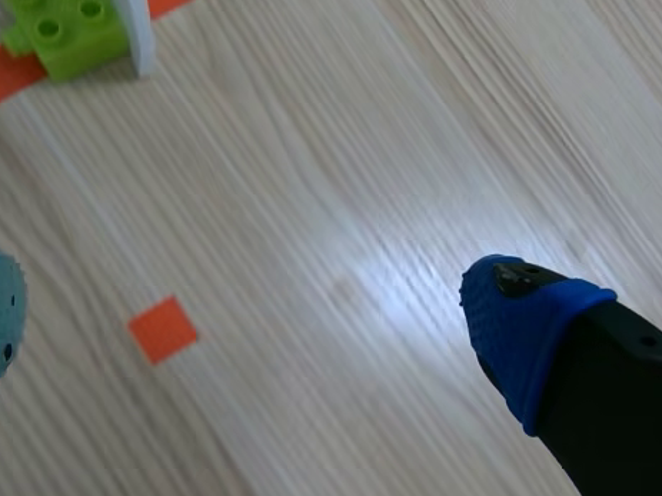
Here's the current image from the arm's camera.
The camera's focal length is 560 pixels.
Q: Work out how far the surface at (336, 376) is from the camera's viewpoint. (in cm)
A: 21.9cm.
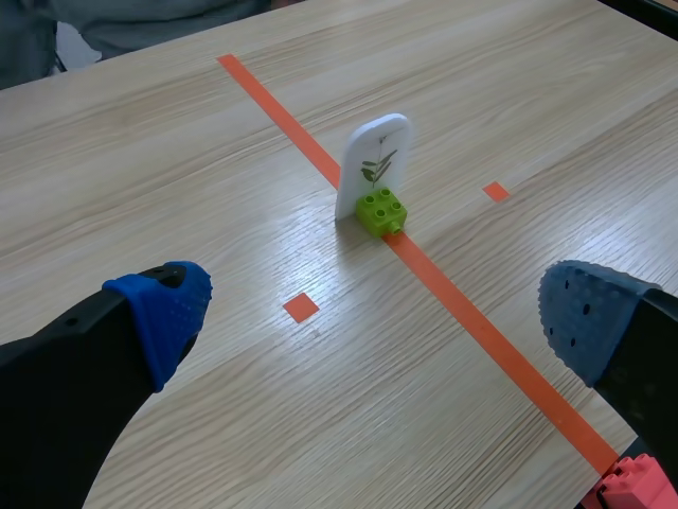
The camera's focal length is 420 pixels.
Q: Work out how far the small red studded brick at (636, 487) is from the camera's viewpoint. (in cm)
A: 22.3cm.
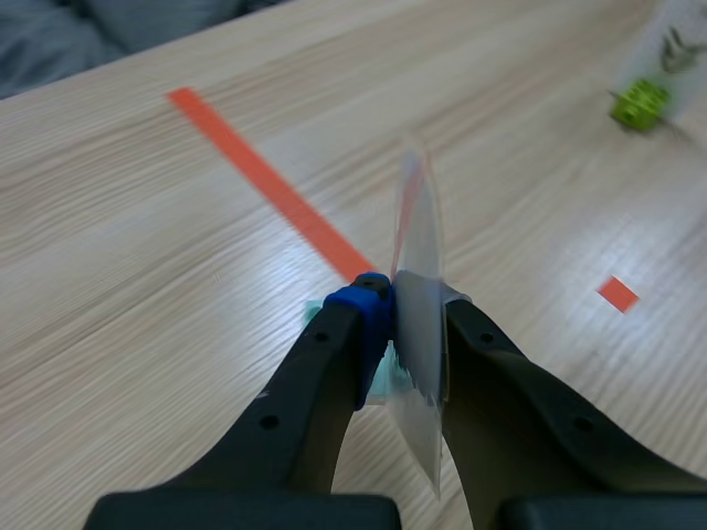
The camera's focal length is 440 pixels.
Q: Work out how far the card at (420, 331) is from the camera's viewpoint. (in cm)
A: 10.6cm.
